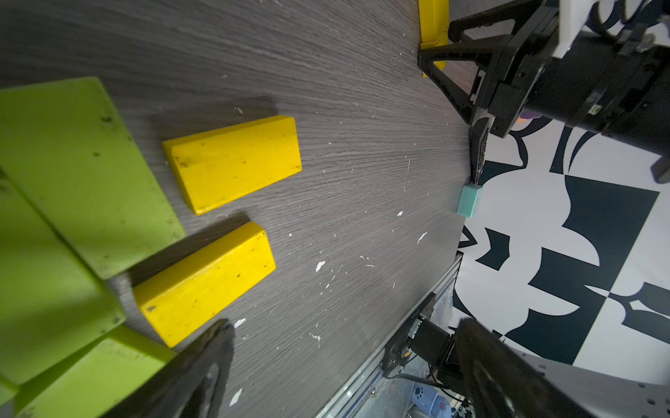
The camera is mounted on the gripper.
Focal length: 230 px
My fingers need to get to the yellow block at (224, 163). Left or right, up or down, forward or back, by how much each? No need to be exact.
left 5 cm, up 5 cm, forward 4 cm

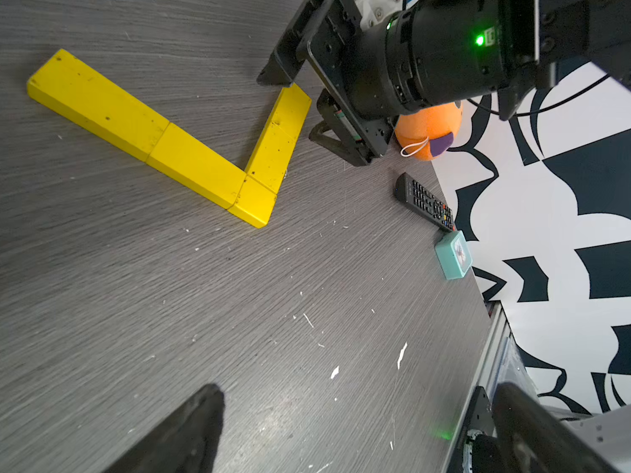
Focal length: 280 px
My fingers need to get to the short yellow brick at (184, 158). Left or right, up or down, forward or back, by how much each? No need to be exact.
left 12 cm, up 5 cm, forward 14 cm

